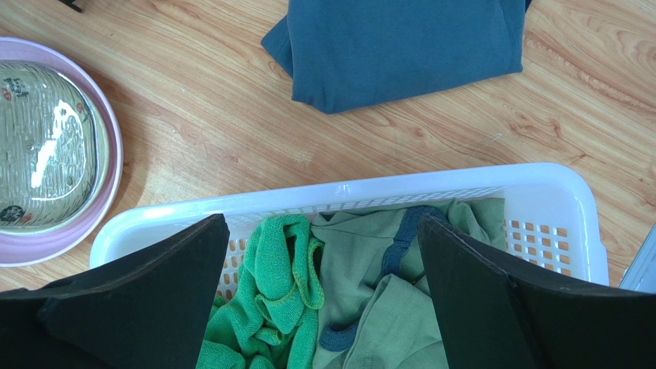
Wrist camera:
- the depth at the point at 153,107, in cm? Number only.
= 31.6
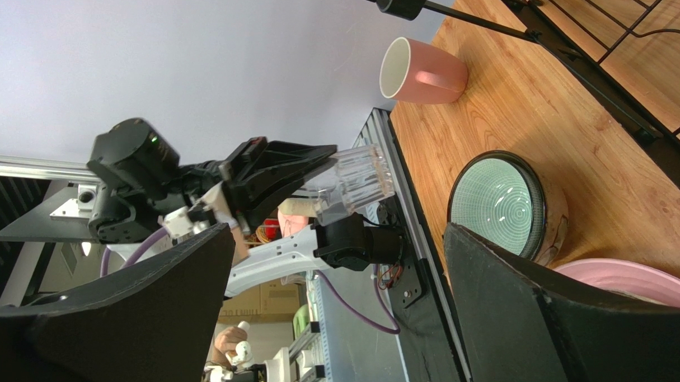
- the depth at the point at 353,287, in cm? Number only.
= 80.8
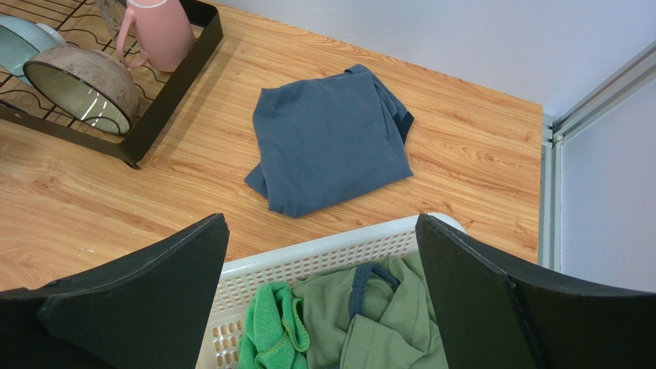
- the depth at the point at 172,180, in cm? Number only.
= 47.2
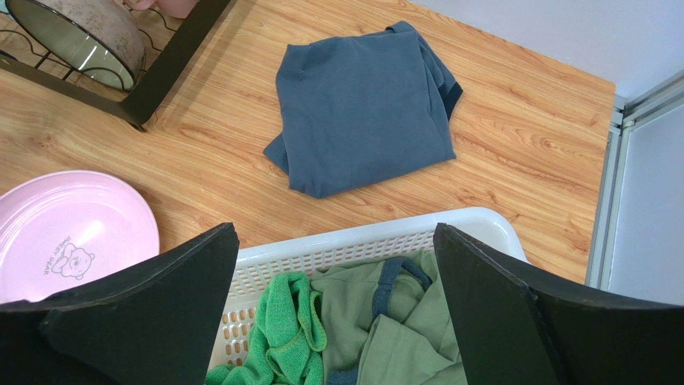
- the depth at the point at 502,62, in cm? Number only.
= 52.6
